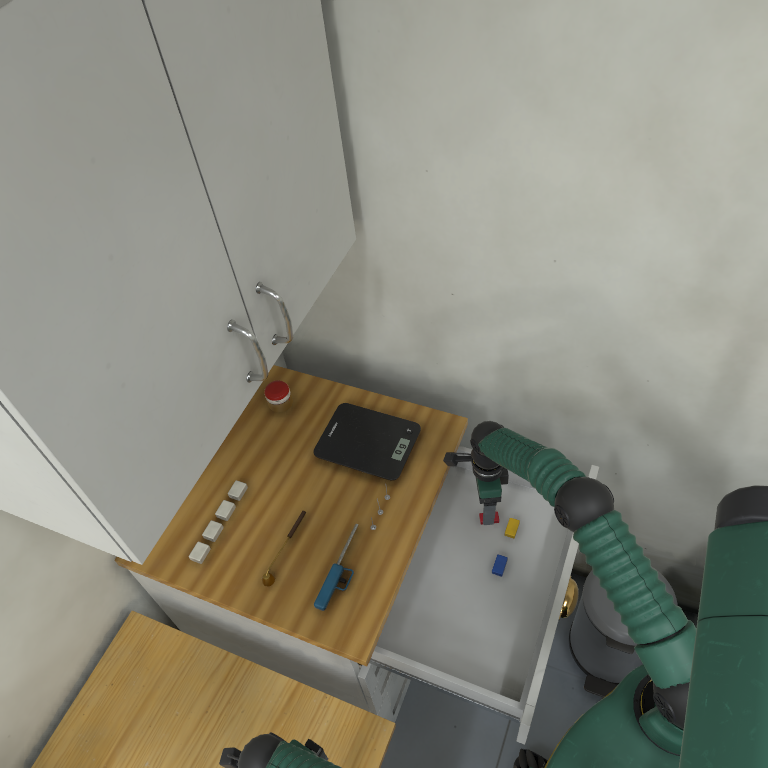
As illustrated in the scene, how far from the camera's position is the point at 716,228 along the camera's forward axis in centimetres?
121.8

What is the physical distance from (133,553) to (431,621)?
74.0 centimetres

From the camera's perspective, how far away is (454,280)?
1559 millimetres

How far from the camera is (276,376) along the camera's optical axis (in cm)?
184.2

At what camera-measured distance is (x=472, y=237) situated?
144.7 cm

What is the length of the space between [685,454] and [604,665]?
73.4 cm

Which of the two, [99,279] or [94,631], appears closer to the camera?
[99,279]

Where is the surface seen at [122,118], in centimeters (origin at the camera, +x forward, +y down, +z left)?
(80.1, -30.3, 29.8)

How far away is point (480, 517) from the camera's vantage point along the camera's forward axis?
1670 mm

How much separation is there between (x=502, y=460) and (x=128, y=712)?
3.122 feet

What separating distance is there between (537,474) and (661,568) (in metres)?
1.16

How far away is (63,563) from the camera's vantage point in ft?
4.58

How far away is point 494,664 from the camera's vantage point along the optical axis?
146.7cm

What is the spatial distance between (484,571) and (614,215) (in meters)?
0.82

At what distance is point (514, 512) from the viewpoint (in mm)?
1686

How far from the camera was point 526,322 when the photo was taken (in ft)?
5.15

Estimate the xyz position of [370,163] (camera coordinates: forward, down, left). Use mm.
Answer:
(1407, -442, 27)

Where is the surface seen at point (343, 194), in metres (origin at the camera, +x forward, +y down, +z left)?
(1.393, -0.376, 0.080)

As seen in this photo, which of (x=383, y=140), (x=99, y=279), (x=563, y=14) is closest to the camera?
(x=99, y=279)

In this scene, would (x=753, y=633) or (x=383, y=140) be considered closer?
(x=753, y=633)

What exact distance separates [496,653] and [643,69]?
113.6 centimetres

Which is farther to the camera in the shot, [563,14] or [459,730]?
[459,730]

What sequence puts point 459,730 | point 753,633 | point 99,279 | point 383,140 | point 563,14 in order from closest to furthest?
point 753,633
point 99,279
point 563,14
point 383,140
point 459,730
